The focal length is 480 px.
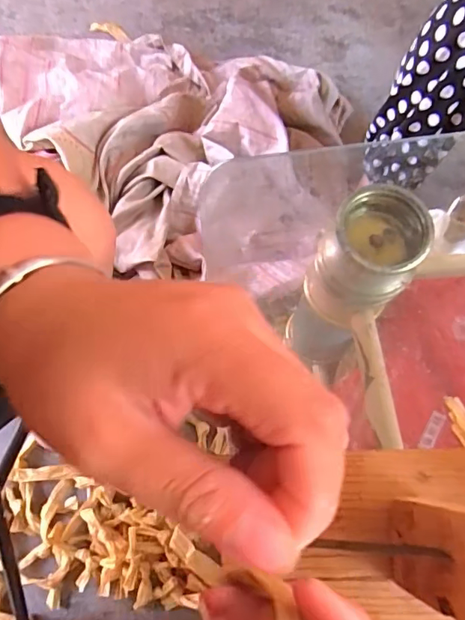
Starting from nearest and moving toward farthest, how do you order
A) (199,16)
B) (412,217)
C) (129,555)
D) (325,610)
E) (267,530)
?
(267,530) → (325,610) → (412,217) → (129,555) → (199,16)

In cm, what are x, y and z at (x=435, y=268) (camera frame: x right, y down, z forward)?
(19.0, -3.9, 44.7)

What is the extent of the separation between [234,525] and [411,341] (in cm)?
39.3

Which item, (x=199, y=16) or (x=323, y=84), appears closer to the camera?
(x=323, y=84)

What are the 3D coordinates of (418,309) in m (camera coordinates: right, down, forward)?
(0.183, 0.000, 0.472)

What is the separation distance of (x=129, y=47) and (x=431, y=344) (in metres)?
0.790

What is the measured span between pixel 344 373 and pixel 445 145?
12.41 inches

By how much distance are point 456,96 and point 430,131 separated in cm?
5.0

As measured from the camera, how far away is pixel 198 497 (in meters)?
0.128

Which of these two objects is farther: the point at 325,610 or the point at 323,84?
the point at 323,84

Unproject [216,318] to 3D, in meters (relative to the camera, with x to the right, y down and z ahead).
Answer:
(-0.004, 0.002, 0.132)

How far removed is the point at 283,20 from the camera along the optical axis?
0.989 meters

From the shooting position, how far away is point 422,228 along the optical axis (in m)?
0.354

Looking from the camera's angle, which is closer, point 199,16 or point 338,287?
point 338,287

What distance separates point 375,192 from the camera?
37.0 cm

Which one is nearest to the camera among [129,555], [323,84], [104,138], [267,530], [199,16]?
[267,530]

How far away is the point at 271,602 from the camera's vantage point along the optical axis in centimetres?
16.5

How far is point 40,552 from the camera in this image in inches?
26.45

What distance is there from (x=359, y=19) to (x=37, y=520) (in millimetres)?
1090

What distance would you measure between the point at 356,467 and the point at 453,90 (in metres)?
0.453

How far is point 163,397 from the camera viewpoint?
0.136 m

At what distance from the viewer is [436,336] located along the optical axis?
0.459m

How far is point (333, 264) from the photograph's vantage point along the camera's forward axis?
15.37 inches
